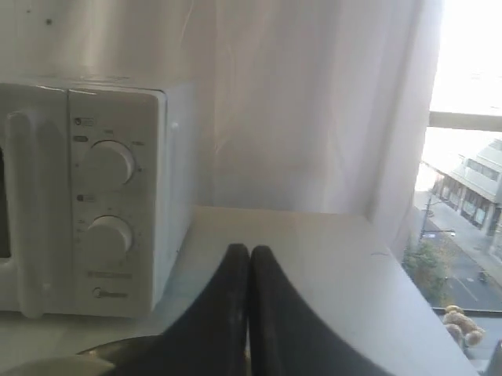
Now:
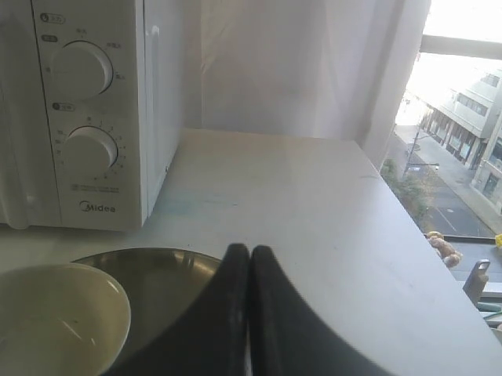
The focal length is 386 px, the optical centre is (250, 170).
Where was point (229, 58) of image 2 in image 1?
[240, 138]
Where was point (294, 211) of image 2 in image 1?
[306, 295]
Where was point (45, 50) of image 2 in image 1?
[75, 149]
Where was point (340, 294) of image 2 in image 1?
out of view
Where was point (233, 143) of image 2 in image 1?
[243, 220]
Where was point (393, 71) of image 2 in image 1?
[397, 150]
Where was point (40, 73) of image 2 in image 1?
[68, 168]
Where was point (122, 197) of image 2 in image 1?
[136, 283]
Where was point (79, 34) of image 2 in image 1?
[107, 134]
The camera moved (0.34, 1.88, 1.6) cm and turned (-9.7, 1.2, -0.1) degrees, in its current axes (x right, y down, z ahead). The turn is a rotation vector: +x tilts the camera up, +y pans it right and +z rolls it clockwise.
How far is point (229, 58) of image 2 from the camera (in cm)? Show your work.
Same point in image 1: (240, 138)
Lens distortion: small
Without the rotation = (240, 138) rotated by (9.7, -1.2, 0.1) degrees = (232, 71)
Shift in y = 71 - 58 = 13 px
Pixels from centre = 71 - 170 = -99 px
Depth = (focal length * move down - pixels from centre * move ahead) / shift = (386 * 1.88 - (-99) * 1.6) / 13 = (725.68 - (-158.4)) / 13 = 884.08 / 13 = 68.0 cm
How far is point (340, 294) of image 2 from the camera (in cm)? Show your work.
Same point in image 1: out of view, so can't triangulate
Depth by eye: about 33.7 cm
